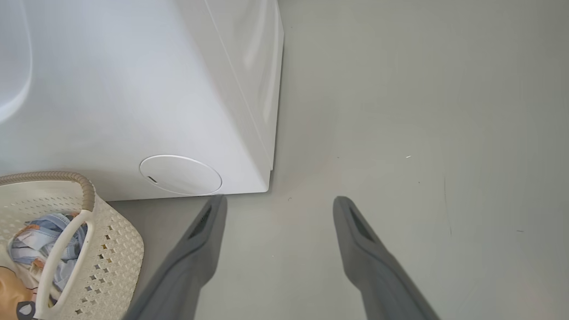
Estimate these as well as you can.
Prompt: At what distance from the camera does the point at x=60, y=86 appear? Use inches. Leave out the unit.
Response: 9

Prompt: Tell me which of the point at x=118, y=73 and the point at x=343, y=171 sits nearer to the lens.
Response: point at x=118, y=73

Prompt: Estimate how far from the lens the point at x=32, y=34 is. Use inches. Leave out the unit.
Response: 7

